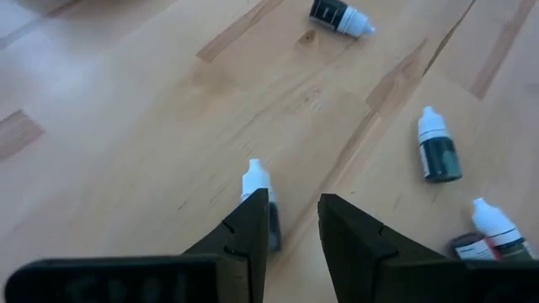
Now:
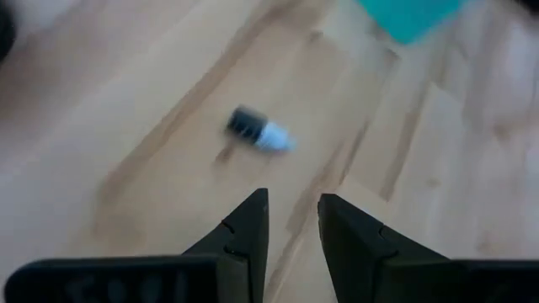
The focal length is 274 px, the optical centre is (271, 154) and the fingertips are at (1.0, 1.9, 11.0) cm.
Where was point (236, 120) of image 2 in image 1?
[316, 6]
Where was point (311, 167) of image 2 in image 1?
[392, 57]
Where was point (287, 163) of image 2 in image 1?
[367, 51]
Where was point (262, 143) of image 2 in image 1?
[342, 29]
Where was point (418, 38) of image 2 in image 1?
out of view
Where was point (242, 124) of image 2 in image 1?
[321, 8]
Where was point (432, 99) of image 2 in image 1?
out of view
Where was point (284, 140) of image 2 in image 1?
[364, 26]
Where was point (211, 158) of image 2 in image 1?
[294, 40]
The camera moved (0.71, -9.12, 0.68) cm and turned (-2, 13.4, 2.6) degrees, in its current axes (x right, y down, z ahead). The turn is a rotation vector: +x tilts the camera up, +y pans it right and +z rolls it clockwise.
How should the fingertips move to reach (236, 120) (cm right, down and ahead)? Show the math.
In image 1: (316, 6)
Lens distortion: small
Without the rotation = (316, 6) rotated by (2, -13.4, -2.6) degrees = (245, -6)
Disparity in y = -6 − 120 = -126 px
Pixels from centre = -6 − 154 = -160 px
Depth = (focal length × move down − pixels from centre × move ahead) / disparity = (274 × (-9.12) − (-160) × 0.68) / (-126) = (-2498.88 − (-108.8)) / (-126) = -2390.08 / (-126) = 19.0 cm
Right of the camera = (x − centre x) × depth / focal length = (236 − 271) × 19.0 / 274 = -2.4 cm
Down from the camera = (y − centre y) × depth / focal length = (120 − 154) × 19.0 / 274 = -2.4 cm
Offset = (right, down, depth) − fingertips = (-2.4, -2.4, 19.0) − (1.0, 1.9, 11.0) = (-3.4, -4.3, 8.0) cm
Between the fingers? no
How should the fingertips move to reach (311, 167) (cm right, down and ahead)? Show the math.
In image 1: (392, 57)
Lens distortion: small
Without the rotation = (392, 57) rotated by (2, -13.4, -2.6) degrees = (318, 49)
Disparity in y = 49 − 167 = -118 px
Pixels from centre = 49 − 154 = -105 px
Depth = (focal length × move down − pixels from centre × move ahead) / disparity = (274 × (-9.12) − (-105) × 0.68) / (-118) = (-2498.88 − (-71.4)) / (-118) = -2427.48 / (-118) = 20.6 cm
Right of the camera = (x − centre x) × depth / focal length = (311 − 271) × 20.6 / 274 = 3.0 cm
Down from the camera = (y − centre y) × depth / focal length = (167 − 154) × 20.6 / 274 = 1.0 cm
Offset = (right, down, depth) − fingertips = (3.0, 1.0, 20.6) − (1.0, 1.9, 11.0) = (2.0, -0.9, 9.6) cm
Between the fingers? no
